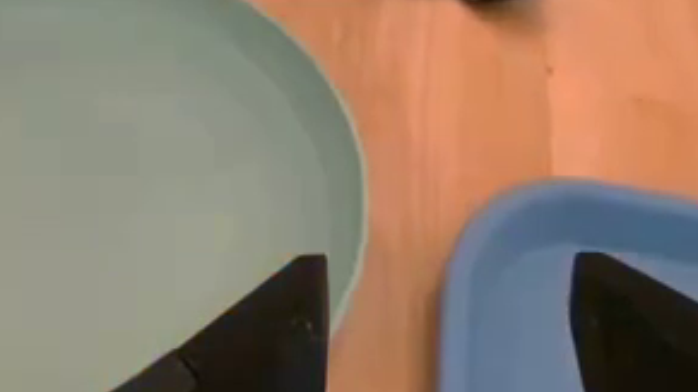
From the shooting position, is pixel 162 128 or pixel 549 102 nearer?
pixel 162 128

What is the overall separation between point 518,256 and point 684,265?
81mm

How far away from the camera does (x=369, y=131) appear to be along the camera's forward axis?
369 mm

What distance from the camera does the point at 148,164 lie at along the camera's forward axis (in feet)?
1.117

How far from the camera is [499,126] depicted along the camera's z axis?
383mm

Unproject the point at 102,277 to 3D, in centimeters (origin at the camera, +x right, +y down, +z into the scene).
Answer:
(-9.6, 3.2, 30.8)

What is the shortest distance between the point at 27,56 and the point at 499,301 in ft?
0.777

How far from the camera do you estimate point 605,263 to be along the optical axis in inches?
3.93

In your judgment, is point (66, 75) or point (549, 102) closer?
point (66, 75)

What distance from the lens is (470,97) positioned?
39.2 cm

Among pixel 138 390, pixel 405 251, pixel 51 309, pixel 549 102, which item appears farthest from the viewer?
pixel 549 102

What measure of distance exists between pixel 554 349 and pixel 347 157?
0.381ft

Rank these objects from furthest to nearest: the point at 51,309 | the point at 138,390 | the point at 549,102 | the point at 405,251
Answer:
the point at 549,102 → the point at 405,251 → the point at 51,309 → the point at 138,390

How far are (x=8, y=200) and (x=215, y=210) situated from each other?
8.3 cm

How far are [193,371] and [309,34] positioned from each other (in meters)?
0.342

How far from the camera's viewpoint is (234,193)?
339 mm

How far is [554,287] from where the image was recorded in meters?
0.335

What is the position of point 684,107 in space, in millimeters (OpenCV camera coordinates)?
(182, -48, 411)

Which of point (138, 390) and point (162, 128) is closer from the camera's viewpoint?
point (138, 390)

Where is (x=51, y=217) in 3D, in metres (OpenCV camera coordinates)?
(-0.121, 0.008, 0.319)

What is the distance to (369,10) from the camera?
41.6 centimetres

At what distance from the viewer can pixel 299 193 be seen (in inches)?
13.06

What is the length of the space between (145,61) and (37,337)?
135 millimetres
